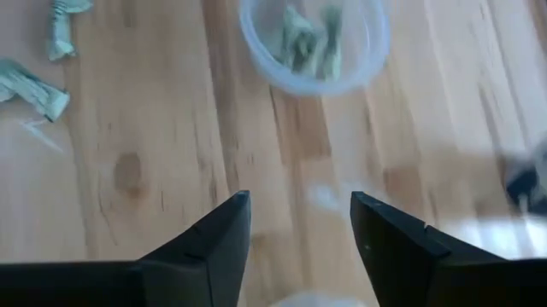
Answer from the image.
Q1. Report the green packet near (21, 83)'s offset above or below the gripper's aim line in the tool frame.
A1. Shift 3.7 cm up.

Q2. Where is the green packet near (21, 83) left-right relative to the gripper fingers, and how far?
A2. It's 17.0 cm to the left.

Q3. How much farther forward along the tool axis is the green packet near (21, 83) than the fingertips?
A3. Roughly 8.0 cm ahead of the tips.

